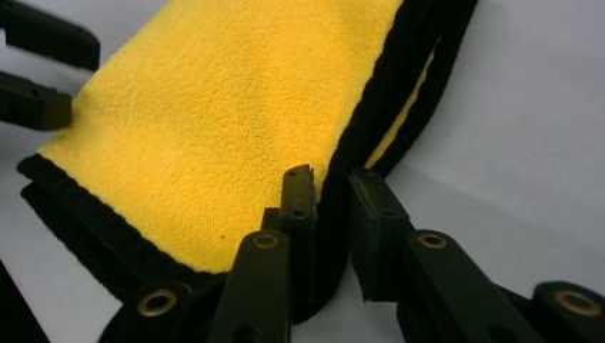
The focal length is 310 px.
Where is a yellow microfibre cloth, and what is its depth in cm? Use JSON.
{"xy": [250, 89], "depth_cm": 12.0}
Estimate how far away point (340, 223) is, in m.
0.094
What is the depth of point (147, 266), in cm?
9.4
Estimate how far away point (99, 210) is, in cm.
11.1
